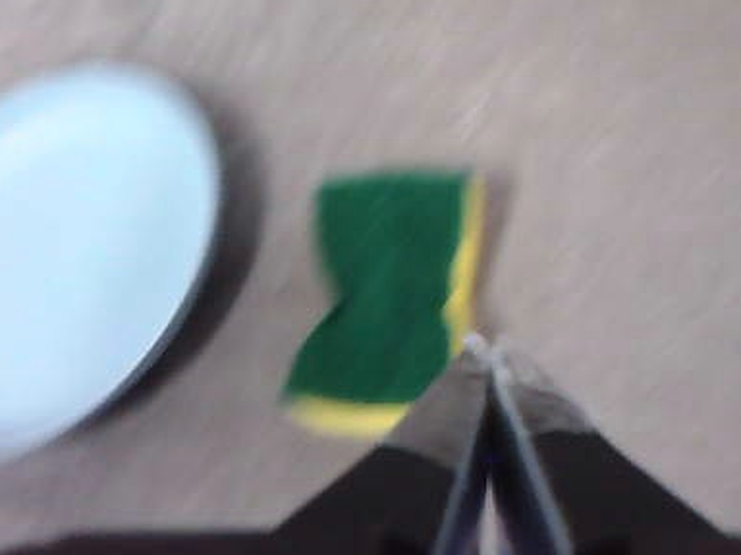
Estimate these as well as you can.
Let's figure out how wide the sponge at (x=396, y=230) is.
The sponge at (x=396, y=230): about 0.055 m.

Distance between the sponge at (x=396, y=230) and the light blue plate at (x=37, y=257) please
The distance is about 0.203 m.

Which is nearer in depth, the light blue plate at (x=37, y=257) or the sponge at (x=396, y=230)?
I'd say the sponge.

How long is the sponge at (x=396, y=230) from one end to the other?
It measures roughly 0.104 m.

